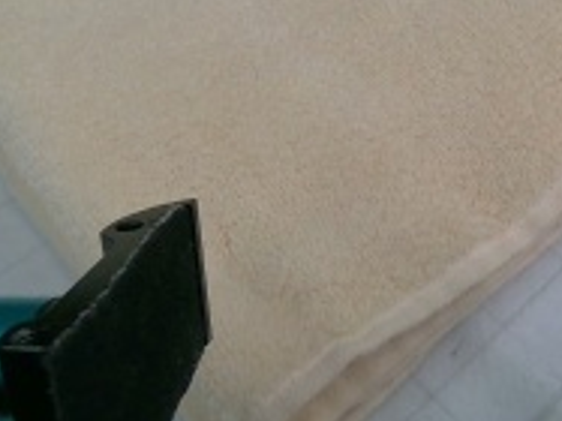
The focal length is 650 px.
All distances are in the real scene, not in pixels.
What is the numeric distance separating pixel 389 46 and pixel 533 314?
0.268ft

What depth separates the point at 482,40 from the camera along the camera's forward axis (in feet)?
0.565

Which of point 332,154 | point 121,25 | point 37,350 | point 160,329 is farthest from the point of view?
point 121,25

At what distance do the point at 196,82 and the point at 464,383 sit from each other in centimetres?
10.4

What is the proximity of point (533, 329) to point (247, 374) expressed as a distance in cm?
6.8

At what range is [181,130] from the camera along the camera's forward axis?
0.565ft

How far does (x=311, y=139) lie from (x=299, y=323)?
0.050m

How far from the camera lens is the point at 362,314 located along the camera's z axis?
134 mm

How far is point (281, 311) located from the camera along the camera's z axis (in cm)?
13.9

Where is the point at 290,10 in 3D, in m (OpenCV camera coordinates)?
(0.003, -0.058, 0.191)

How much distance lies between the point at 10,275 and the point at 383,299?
0.325ft

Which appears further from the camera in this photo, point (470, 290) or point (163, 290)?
point (470, 290)

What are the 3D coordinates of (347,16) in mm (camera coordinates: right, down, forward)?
(19, -56, 187)

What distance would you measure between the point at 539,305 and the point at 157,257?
101mm

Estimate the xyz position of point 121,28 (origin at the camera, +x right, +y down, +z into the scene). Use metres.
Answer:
(-0.044, -0.052, 0.196)

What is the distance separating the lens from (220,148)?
0.549 feet

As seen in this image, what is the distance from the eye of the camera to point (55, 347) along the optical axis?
68 mm

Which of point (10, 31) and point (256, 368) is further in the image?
point (10, 31)

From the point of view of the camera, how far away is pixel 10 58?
0.640 ft

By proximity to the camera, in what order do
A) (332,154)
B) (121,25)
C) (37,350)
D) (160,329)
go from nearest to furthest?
(37,350), (160,329), (332,154), (121,25)

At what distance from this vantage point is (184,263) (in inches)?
3.83

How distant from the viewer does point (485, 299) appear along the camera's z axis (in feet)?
0.501

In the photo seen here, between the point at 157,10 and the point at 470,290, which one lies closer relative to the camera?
the point at 470,290
